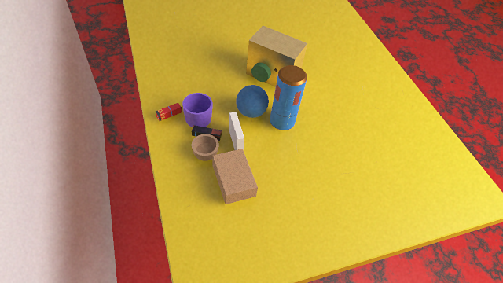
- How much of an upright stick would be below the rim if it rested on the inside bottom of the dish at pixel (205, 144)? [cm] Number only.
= 1.9
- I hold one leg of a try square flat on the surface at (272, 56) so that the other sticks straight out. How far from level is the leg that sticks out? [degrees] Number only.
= 0
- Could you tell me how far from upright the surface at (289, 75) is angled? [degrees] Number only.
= 90
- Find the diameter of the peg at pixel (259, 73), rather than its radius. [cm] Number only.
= 4.3
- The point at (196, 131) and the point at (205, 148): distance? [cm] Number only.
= 3.8
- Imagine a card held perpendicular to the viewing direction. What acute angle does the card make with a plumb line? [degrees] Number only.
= 52
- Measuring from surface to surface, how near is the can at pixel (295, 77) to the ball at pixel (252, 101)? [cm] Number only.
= 0.9
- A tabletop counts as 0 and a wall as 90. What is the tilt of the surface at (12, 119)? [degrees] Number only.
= 90
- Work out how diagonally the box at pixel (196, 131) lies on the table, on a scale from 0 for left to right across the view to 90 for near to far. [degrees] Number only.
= 9
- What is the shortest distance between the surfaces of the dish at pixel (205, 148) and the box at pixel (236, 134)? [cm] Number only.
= 3.1
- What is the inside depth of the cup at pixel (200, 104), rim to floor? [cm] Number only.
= 4.1
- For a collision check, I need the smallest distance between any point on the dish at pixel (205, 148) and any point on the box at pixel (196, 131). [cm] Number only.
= 0.6
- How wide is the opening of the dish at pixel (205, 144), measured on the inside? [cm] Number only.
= 4.2
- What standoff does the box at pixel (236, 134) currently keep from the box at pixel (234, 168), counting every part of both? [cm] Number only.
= 1.0
